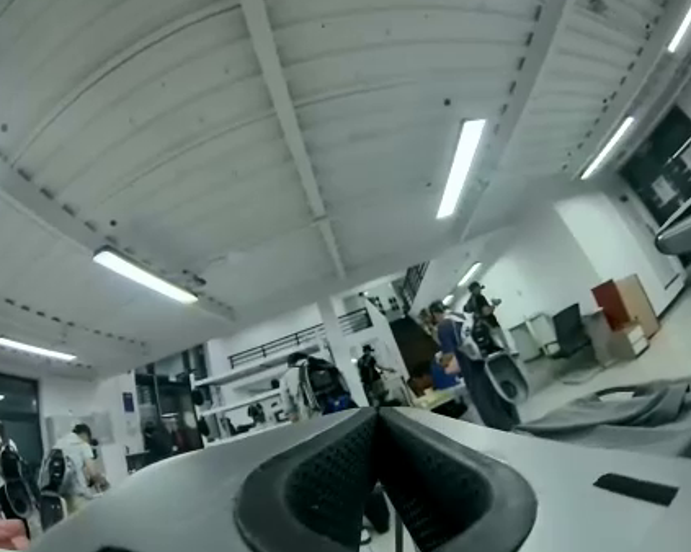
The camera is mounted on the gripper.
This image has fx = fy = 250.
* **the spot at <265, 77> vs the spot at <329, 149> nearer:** The spot at <265, 77>
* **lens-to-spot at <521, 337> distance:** 4.08 meters
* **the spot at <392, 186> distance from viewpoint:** 2.57 meters
